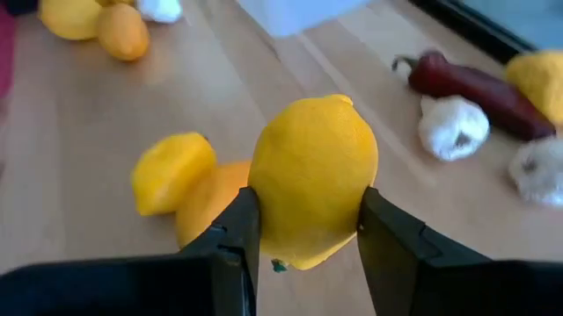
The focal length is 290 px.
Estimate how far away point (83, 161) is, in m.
0.26
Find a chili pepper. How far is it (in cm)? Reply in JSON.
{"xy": [441, 79], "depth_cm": 24.7}
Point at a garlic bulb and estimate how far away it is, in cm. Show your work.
Pixel: (454, 122)
Endpoints: (454, 96), (454, 160)
Size in the image = 160 - 96 = 64 px
Actual size ≈ 4.9 cm
Depth = focal length × actual size / size in the image = 290 × 4.9 / 64 = 22.2 cm
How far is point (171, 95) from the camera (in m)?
0.30
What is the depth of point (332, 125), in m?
0.10
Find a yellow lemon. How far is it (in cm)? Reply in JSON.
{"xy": [313, 168], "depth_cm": 9.2}
